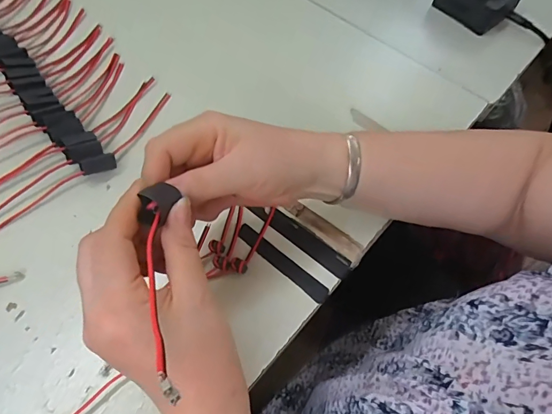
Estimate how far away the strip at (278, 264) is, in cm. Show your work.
Opposite edges: (241, 228), (326, 298)
Real span ≈ 9.8 cm
Apparent span = sqrt((326 - 241)^2 + (298 - 228)^2) = 110 px
Focal length ≈ 400 px
Depth = focal length * real span / apparent span = 400 * 9.8 / 110 = 35.6 cm
